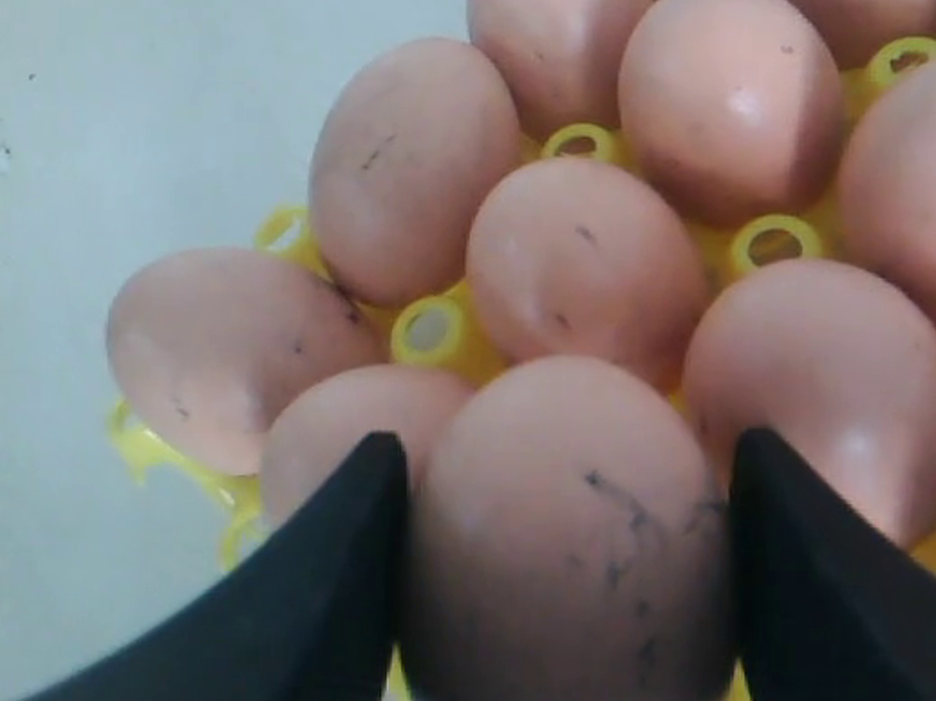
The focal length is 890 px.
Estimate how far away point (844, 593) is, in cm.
8.0
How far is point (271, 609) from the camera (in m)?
0.076
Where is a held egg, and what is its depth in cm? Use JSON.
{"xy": [570, 570], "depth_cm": 8.9}
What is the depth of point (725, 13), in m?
0.161
